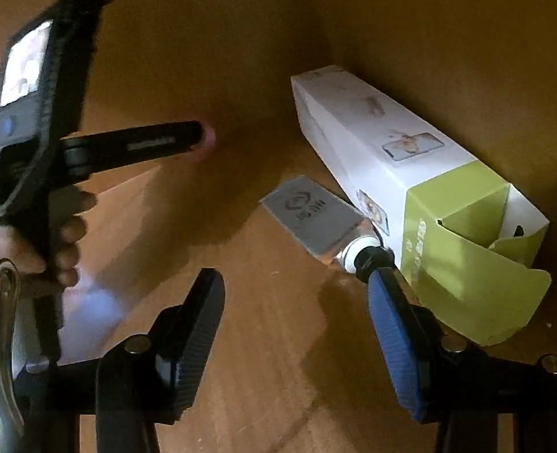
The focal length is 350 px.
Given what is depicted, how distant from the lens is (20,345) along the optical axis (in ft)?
0.529

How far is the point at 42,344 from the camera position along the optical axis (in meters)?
0.173

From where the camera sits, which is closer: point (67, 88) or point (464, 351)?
point (464, 351)

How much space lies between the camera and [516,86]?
0.322 feet

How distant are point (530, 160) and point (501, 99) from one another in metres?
0.026

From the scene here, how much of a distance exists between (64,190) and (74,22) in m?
0.099

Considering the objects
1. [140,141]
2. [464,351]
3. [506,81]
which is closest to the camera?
[464,351]

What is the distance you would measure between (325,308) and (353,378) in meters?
0.042

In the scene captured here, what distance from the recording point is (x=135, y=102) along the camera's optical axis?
301 mm

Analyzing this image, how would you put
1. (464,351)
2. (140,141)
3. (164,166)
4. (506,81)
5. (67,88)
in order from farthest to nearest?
(164,166), (140,141), (67,88), (506,81), (464,351)

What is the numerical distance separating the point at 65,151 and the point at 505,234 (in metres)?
0.215

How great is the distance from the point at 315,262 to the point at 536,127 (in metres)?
0.136

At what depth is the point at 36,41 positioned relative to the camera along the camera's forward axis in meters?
0.151

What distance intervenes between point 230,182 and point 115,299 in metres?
0.130

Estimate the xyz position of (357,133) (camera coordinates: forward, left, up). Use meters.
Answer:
(0.178, -0.042, 0.048)

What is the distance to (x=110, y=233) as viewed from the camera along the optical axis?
29.1 centimetres

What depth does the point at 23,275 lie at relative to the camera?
162 millimetres

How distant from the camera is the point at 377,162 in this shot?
15.8cm

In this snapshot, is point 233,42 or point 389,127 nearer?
point 389,127

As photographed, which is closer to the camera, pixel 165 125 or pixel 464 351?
pixel 464 351

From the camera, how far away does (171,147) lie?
0.692 ft

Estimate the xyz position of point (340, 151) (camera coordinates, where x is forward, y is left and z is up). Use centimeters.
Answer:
(20.8, -3.8, 4.5)

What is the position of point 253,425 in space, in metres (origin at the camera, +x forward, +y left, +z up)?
(0.145, 0.012, -0.092)
